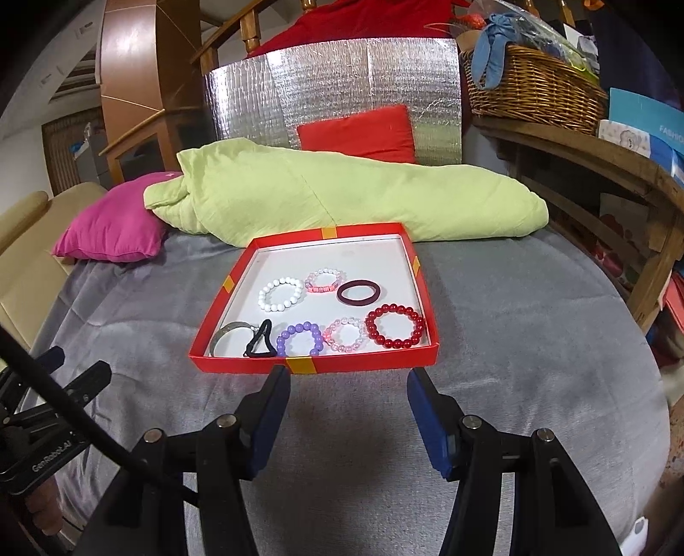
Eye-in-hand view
When the red tray at (x=313, y=366) and the point at (x=431, y=492) are compared by distance to the camera, the closer is the point at (x=431, y=492).
In camera coordinates, the point at (x=347, y=87) has a depth of seventy-three centimetres.
For the point at (x=498, y=335) versus the point at (x=557, y=414), the deeper object is the point at (x=498, y=335).
The z-distance from the camera to the point at (x=203, y=187) is forty-four centimetres.
Between the point at (x=186, y=303) and the red tray at (x=313, y=366), the distance is twenty-seven centimetres.
The point at (x=186, y=303) sits thirty-eight centimetres from the camera.
The estimated distance from the point at (x=347, y=87) to the point at (x=552, y=314) is ninety-six centimetres.
From the lens, the point at (x=552, y=314) is about twenty-seven centimetres away.
